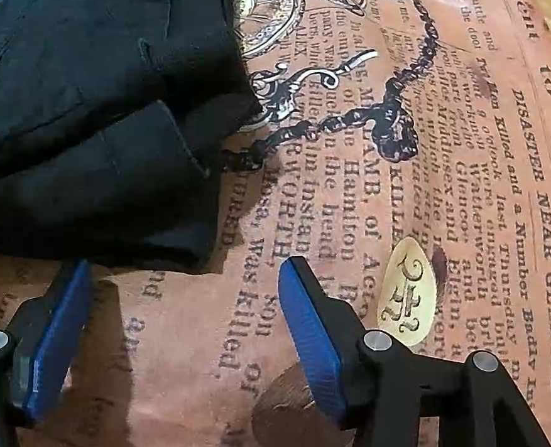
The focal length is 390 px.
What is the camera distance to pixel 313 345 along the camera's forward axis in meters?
0.090

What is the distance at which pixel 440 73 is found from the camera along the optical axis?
203 millimetres

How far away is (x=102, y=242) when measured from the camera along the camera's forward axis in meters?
0.124

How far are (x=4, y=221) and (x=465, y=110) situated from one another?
23.2cm

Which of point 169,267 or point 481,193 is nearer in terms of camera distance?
point 169,267

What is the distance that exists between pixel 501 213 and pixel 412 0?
0.165 m

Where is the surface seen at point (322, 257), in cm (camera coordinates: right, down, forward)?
(1.7, 1.2, 13.8)

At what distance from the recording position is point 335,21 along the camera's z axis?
0.204m

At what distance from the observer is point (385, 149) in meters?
0.163

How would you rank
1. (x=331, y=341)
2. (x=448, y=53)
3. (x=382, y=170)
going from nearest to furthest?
(x=331, y=341) < (x=382, y=170) < (x=448, y=53)

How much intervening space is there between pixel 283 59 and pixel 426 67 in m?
0.087

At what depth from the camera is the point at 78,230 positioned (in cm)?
12.1

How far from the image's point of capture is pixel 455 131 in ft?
0.612

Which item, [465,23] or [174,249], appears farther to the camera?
[465,23]

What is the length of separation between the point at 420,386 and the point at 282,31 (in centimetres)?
20.2

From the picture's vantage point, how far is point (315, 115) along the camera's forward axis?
0.172m

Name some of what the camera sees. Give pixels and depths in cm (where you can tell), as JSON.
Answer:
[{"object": "black pants", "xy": [44, 107]}, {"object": "newspaper-print bedspread", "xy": [477, 144], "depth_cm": 18.6}]

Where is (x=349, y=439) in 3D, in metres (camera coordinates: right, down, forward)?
(0.026, 0.066, 0.105)
